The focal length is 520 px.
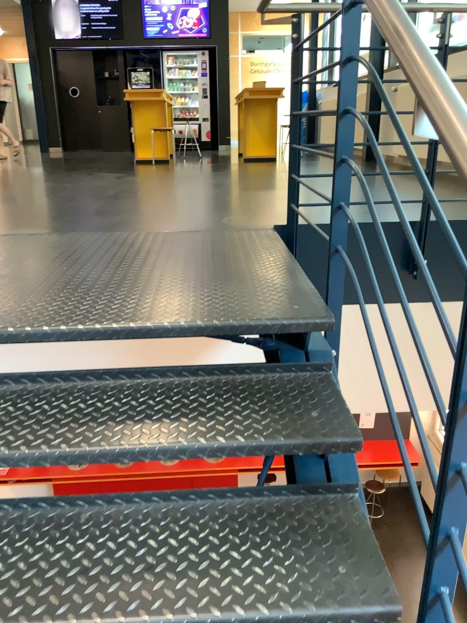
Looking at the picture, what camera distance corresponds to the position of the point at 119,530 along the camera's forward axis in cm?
114

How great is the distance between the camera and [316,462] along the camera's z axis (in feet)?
4.19

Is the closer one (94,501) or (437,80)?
(437,80)

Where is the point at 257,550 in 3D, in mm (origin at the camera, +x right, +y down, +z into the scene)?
(53, 513, 1087)

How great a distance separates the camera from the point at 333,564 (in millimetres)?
1048

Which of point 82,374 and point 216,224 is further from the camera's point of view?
point 216,224

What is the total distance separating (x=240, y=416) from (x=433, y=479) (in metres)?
0.47

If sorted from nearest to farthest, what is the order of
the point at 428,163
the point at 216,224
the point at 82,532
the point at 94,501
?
1. the point at 82,532
2. the point at 94,501
3. the point at 428,163
4. the point at 216,224

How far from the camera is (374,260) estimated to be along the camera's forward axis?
6.98 feet

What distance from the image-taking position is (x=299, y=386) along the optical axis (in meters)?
1.40

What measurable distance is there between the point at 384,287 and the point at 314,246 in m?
0.51

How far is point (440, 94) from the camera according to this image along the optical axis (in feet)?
2.02

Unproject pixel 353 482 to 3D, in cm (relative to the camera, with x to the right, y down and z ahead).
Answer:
(30, 43, 127)

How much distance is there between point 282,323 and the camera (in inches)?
55.8

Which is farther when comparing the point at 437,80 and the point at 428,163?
the point at 428,163

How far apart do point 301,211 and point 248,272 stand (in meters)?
1.30

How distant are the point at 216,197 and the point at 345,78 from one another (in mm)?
2291

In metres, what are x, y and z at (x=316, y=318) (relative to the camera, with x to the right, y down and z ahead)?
(0.23, 0.04, 1.45)

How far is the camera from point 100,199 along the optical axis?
360cm

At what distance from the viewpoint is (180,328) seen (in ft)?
4.47

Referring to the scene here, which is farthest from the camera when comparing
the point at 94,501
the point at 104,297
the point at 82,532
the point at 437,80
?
the point at 104,297

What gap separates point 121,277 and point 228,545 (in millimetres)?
1016

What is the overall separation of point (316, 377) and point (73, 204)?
2.52 meters
